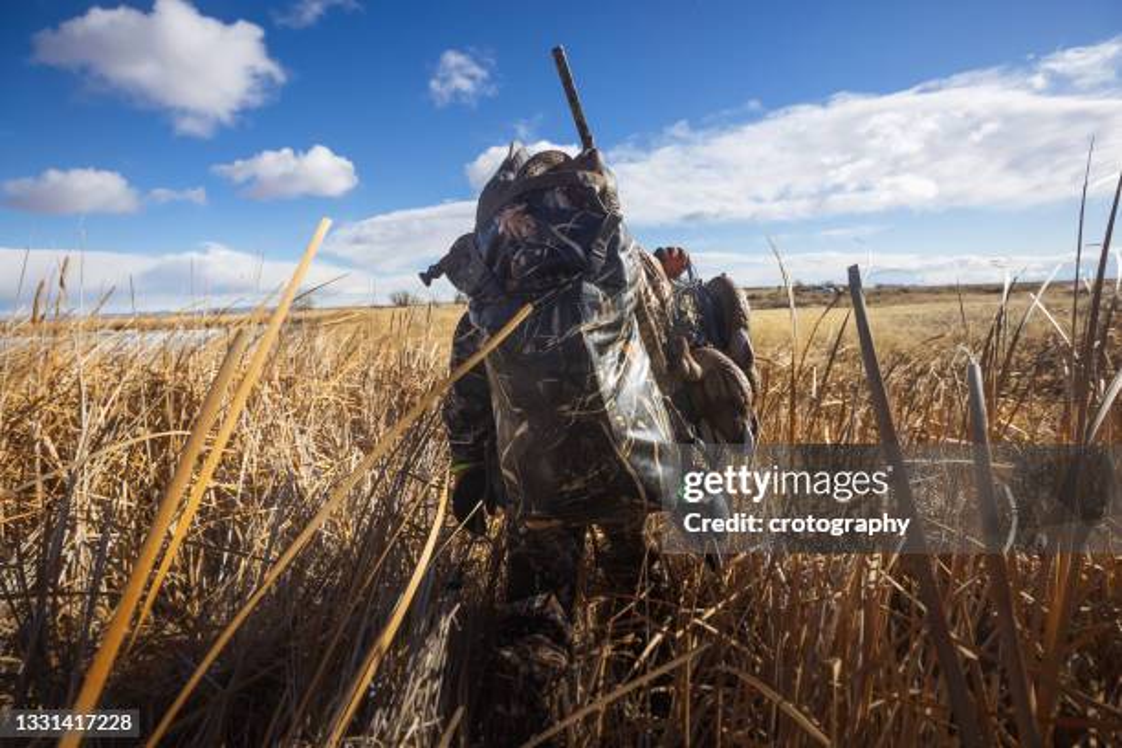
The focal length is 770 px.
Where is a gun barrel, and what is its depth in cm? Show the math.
Location: (572, 98)
Endpoints: (556, 46), (589, 147)
Apparent size = sqrt((589 - 556)^2 + (147 - 46)^2) = 106 px
Physical size ≈ 28.2 cm
Distance from the camera = focal length * physical size / apparent size = 770 * 28.2 / 106 = 204.8 cm
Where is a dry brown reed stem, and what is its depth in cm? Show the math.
Location: (1082, 439)
Endpoints: (1049, 736), (1121, 175)
Apparent size = sqrt((1121 - 1049)^2 + (736 - 175)^2) = 566 px
Physical size ≈ 92.2 cm
Distance from the camera = focal length * physical size / apparent size = 770 * 92.2 / 566 = 125.4 cm
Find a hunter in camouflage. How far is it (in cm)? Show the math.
Location: (576, 400)
Endpoints: (538, 730), (598, 158)
Apparent size = sqrt((598 - 538)^2 + (730 - 158)^2) = 575 px
Physical size ≈ 131.2 cm
Distance from the camera = focal length * physical size / apparent size = 770 * 131.2 / 575 = 175.7 cm
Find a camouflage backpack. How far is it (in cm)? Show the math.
Location: (567, 341)
Endpoints: (519, 147), (596, 521)
Apparent size = sqrt((596 - 519)^2 + (521 - 147)^2) = 382 px
Physical size ≈ 84.5 cm
Distance from the camera = focal length * physical size / apparent size = 770 * 84.5 / 382 = 170.3 cm
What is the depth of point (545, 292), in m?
1.68
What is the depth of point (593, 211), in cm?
172.3
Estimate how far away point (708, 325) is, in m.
2.33
